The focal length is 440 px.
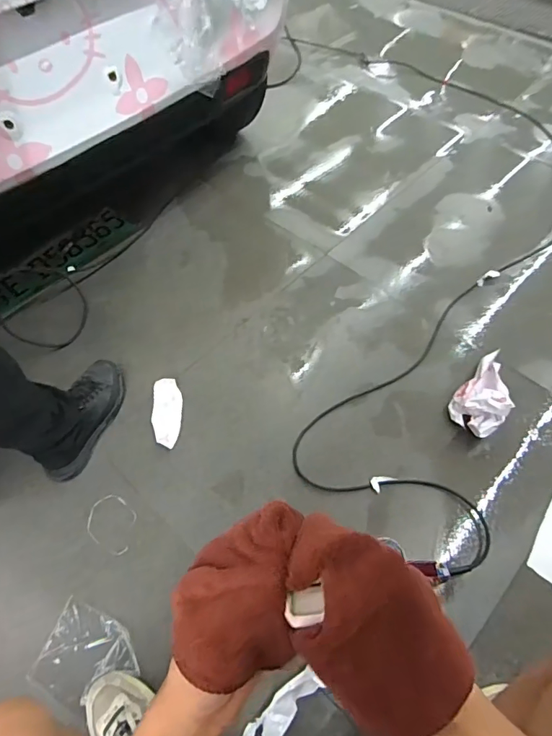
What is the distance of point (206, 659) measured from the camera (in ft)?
0.814

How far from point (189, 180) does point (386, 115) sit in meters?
0.770

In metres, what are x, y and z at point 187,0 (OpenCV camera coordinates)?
(-0.170, -0.694, 0.876)

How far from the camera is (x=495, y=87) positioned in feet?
5.730

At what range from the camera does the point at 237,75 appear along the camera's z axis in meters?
1.176

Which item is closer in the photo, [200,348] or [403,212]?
[200,348]

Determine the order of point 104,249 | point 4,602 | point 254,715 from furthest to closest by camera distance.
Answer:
point 104,249, point 4,602, point 254,715

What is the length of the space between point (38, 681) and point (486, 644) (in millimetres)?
768

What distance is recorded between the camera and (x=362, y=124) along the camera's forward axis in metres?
1.653

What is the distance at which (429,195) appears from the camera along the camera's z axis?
138.2cm

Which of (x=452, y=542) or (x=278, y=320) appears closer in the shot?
(x=452, y=542)

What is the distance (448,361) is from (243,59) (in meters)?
0.868

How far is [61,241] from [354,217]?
2.884 ft

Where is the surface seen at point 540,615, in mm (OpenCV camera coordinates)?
(458, 430, 757)

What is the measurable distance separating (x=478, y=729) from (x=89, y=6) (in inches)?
44.24

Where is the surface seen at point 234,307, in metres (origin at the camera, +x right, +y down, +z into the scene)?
(-0.111, -0.155, 1.169)

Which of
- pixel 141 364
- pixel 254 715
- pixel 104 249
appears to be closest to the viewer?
pixel 254 715

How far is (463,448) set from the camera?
36.46 inches

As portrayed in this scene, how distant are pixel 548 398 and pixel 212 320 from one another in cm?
79.9

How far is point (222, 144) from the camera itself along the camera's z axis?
1540 mm

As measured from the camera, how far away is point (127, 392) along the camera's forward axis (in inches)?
39.94

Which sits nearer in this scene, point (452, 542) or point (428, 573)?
point (428, 573)

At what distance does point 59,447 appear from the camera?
864 mm
